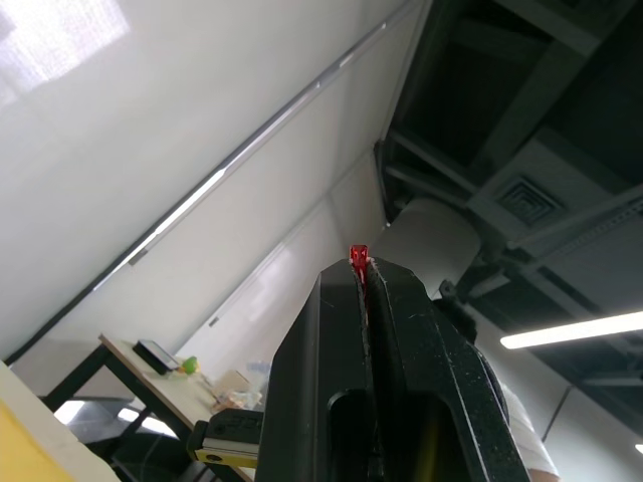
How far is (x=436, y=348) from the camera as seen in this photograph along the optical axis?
0.064m

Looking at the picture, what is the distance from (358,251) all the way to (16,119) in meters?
0.996

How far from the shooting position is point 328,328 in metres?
0.066

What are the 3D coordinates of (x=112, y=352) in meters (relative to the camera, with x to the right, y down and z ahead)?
(-0.674, 0.389, 1.260)

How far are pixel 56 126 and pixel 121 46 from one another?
0.233 meters

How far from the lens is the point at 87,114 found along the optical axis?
3.039ft

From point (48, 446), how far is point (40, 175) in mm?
636

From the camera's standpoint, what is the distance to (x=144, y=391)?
47.72 inches

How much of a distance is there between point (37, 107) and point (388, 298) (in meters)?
1.022

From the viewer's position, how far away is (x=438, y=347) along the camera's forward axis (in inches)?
2.52

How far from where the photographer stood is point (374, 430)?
0.063 m

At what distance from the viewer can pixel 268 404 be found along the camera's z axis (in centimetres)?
6.1

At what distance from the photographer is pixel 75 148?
0.948 m

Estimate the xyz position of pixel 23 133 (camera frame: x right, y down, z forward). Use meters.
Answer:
(-0.640, -0.215, 0.841)

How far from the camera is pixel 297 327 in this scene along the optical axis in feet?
0.234

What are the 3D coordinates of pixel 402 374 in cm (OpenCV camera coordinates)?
(1.3, 2.2, 6.0)
